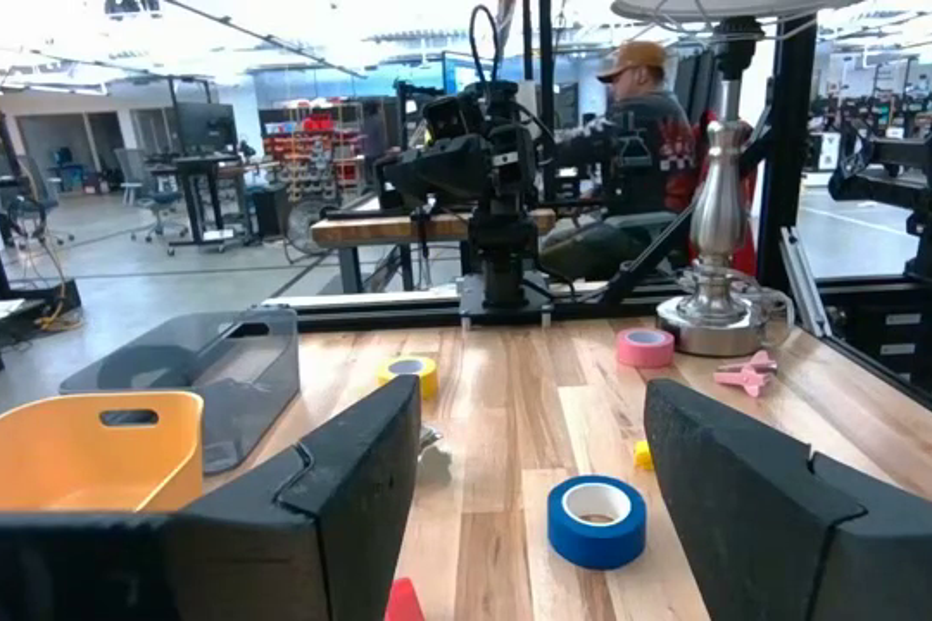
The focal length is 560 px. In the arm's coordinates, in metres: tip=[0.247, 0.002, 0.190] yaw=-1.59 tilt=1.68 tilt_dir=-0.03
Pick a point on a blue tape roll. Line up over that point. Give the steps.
Blue tape roll: pixel (598, 542)
Where the gripper would land: below the picture
Gap right in the picture ≈ 0.051 m
Gap up in the picture ≈ 0.209 m
Picture right, in the arm's axes = (cos(yaw), sin(yaw)) = (cos(-1.59), sin(-1.59)) = (-0.019, -1.000)
Picture up, in the arm's axes = (-sin(yaw), cos(yaw)) = (1.000, -0.019)
Move = gap right × picture right + gap up × picture up = 0.051 × (-0.019, -1.000) + 0.209 × (1.000, -0.019) = (0.208, -0.055) m
Goal = tip + move = (0.247, 0.002) + (0.208, -0.055) = (0.455, -0.053) m
Distance to move = √(0.208² + (-0.055)²) = 0.215 m
Lined up to begin with (within 0.02 m)? 0.215 ≥ 0.02, so no
